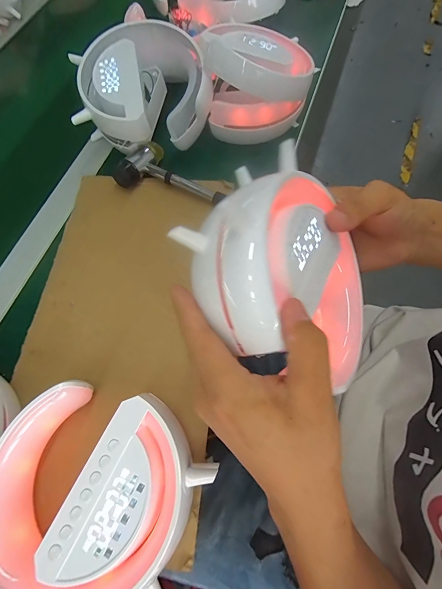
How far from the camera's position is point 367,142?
141.2 centimetres

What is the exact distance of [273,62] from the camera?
38.6 cm

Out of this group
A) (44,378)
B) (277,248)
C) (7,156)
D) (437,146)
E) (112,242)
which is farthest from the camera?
(437,146)

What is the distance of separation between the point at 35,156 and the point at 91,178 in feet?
1.571

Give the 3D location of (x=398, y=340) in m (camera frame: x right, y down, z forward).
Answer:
(0.193, 0.050, 0.330)

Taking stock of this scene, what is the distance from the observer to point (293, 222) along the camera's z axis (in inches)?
7.76

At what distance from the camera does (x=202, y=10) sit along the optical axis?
48.7cm

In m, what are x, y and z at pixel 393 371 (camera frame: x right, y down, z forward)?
(0.180, 0.081, 0.317)

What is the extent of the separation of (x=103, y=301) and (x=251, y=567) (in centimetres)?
34.2

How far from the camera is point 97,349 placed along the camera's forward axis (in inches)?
12.35

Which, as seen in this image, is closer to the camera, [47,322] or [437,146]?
[47,322]

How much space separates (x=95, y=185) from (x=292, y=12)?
468 mm

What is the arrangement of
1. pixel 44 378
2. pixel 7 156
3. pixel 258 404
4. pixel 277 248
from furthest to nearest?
pixel 7 156 → pixel 44 378 → pixel 277 248 → pixel 258 404

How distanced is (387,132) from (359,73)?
0.408m

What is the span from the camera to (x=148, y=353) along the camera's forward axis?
0.304 m

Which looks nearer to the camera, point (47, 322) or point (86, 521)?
point (86, 521)

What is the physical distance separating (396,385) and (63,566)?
313 mm

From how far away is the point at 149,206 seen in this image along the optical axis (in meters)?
0.377

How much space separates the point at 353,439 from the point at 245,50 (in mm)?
485

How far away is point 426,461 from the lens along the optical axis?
0.247 metres

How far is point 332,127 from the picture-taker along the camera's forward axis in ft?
4.605

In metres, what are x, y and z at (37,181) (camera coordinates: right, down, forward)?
(-0.462, -0.285, 0.761)
